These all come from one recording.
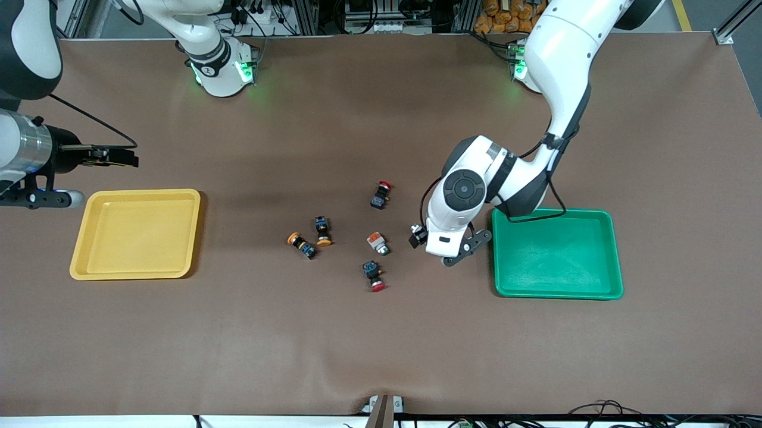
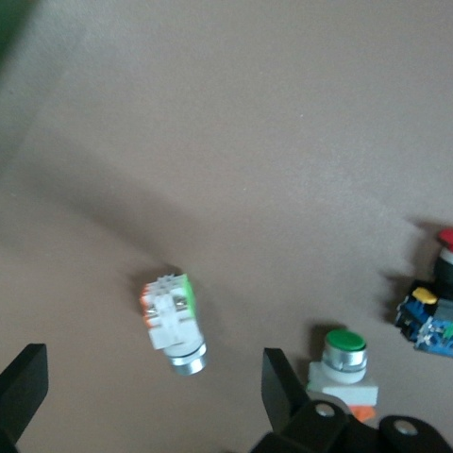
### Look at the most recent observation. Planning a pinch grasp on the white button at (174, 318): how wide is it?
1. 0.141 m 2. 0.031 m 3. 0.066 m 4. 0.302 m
2

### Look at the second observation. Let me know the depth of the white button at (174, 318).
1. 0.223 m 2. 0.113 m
1

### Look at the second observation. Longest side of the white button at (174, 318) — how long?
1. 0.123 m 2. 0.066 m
2

